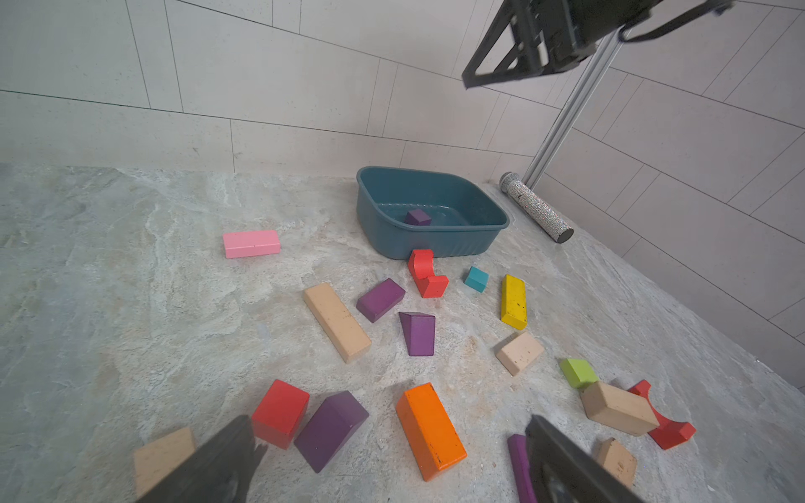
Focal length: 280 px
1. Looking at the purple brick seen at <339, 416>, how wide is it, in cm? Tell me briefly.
Just about 3 centimetres.
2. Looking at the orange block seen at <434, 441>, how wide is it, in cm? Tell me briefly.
Just about 4 centimetres.
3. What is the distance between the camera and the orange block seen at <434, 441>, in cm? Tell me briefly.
Depth: 22 centimetres.
